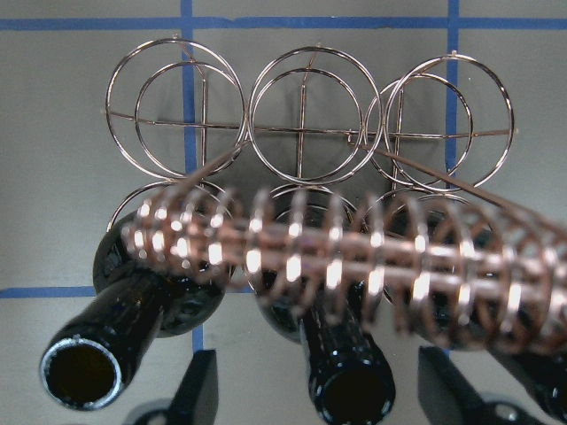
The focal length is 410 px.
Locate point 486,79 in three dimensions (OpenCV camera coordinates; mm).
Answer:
(180, -119, 372)

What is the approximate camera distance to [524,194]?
384 mm

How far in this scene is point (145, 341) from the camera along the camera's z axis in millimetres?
145

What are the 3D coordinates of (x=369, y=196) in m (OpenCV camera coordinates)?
(0.075, -0.013, 0.377)

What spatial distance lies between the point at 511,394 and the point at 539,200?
19.5 centimetres

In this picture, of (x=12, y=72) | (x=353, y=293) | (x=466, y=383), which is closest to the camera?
(x=466, y=383)

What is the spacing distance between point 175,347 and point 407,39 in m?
0.354

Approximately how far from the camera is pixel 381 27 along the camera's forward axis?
0.363 m

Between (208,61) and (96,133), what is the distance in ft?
0.389

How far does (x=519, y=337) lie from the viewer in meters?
0.153

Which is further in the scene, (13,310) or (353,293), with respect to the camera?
(13,310)

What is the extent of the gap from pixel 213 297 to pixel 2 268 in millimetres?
267

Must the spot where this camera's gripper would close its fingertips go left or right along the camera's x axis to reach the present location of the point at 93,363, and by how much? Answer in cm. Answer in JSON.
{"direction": "left", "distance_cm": 7.1}

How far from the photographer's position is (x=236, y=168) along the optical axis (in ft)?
1.220

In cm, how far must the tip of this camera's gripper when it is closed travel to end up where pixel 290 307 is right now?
5.4

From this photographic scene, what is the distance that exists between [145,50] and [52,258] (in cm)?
20.6

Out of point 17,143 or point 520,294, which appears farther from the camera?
point 17,143

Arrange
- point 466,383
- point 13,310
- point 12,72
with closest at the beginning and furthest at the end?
point 466,383 < point 12,72 < point 13,310

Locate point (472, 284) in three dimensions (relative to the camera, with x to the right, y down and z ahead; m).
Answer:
(0.064, 0.026, 0.143)

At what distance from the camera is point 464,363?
1.312ft

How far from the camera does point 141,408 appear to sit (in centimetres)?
39.3

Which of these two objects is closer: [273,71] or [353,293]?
[353,293]

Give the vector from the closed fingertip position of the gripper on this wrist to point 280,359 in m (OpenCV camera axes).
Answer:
(-0.019, 0.083, 0.233)

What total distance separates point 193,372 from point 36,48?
0.349 m

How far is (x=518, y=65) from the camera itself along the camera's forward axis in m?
0.371

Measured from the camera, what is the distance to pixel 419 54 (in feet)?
1.203

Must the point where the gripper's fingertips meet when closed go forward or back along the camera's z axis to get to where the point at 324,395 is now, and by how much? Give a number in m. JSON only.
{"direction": "back", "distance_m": 0.030}
